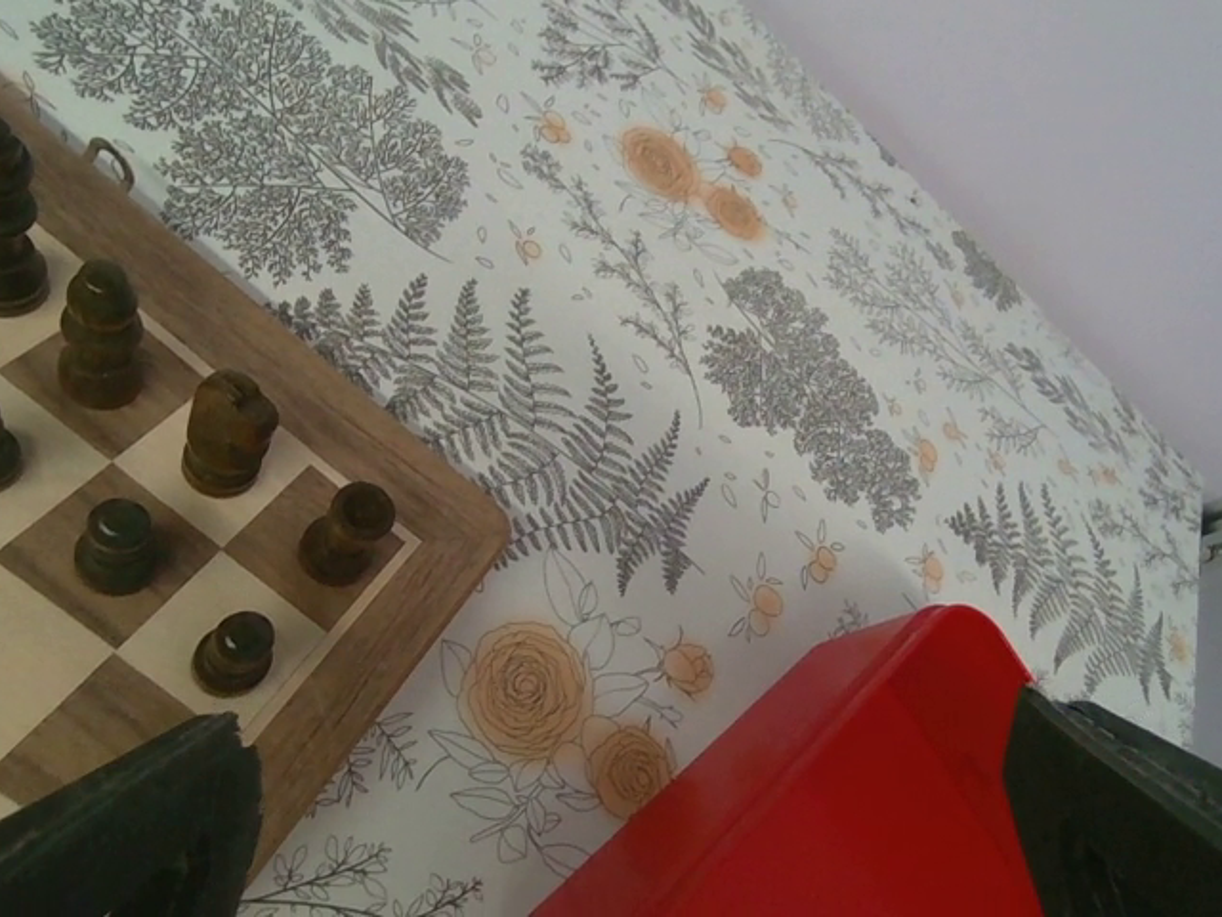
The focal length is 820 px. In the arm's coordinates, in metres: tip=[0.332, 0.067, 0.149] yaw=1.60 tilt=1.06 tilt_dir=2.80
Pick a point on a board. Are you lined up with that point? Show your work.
Board: pixel (0, 677)
Going straight down, the gripper lands at: (355, 841)
Error right in the picture ~ -0.078 m
Error up in the picture ~ 0.024 m
Picture right, in the arm's axes = (cos(yaw), sin(yaw)) = (cos(1.60), sin(1.60)) = (-0.029, 1.000)
Picture up, in the arm's axes = (-sin(yaw), cos(yaw)) = (-1.000, -0.029)
Move = error right * picture right + error up * picture up = -0.078 * (-0.029, 1.000) + 0.024 * (-1.000, -0.029) = (-0.022, -0.079) m
New position = tip + move = (0.332, 0.067) + (-0.022, -0.079) = (0.310, -0.012) m
Length of the move = sqrt((-0.022)**2 + (-0.079)**2) = 0.082 m
Lined up (within 0.02 m)? 0.082 >= 0.02, so no
